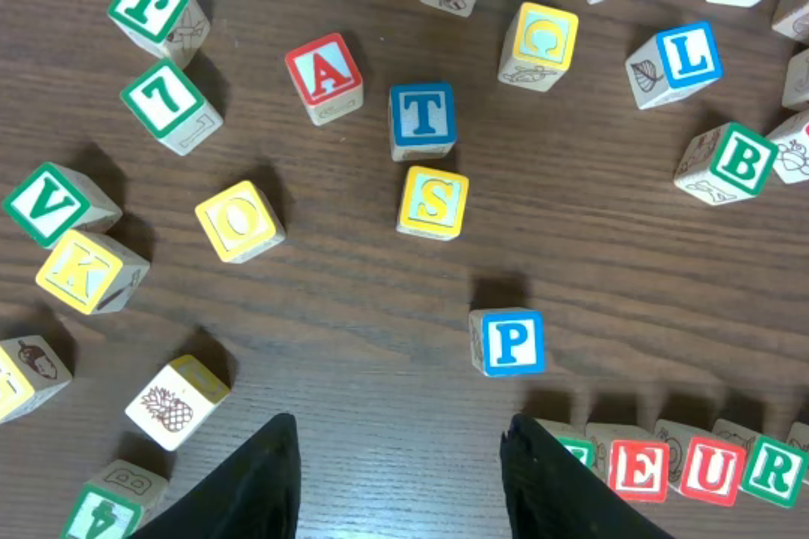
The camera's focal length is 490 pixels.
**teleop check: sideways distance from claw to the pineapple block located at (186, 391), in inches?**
Left: 3.8 inches.

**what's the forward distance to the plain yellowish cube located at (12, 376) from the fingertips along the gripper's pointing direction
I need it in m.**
Approx. 0.105 metres.

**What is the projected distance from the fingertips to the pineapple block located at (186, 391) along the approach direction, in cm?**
Approx. 10.6 centimetres.

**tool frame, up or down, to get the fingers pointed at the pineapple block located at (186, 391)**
Down.

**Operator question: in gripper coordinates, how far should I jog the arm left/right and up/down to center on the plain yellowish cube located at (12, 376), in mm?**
Left: 175 millimetres and down: 69 millimetres.

